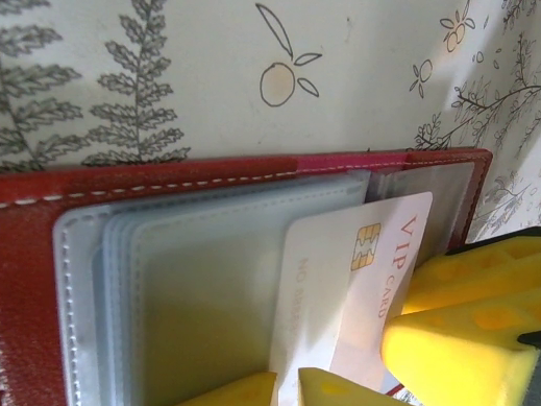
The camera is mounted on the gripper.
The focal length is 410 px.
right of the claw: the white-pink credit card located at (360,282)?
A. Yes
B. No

A

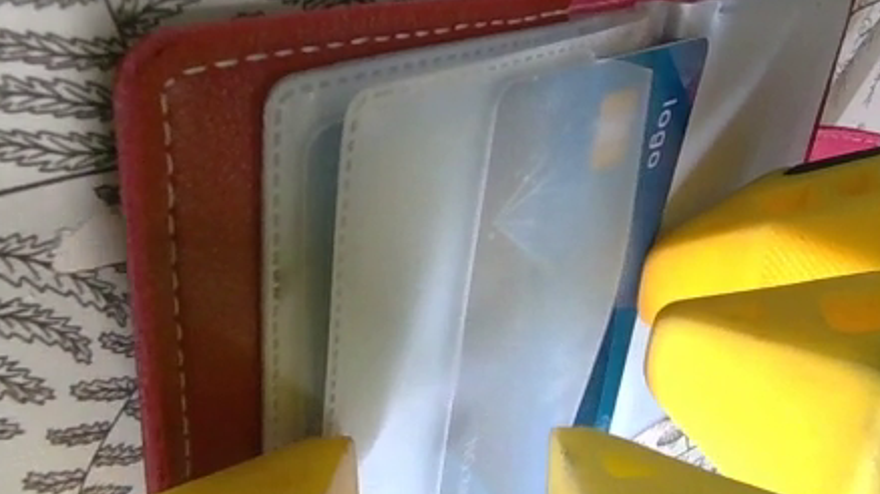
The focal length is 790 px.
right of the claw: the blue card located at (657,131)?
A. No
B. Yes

B

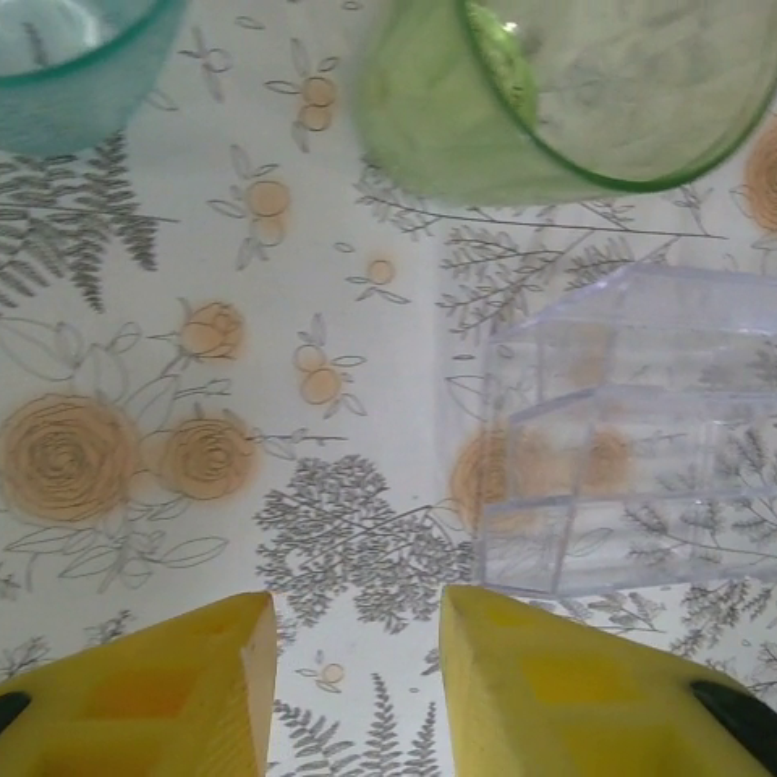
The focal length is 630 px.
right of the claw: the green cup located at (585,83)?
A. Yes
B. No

A

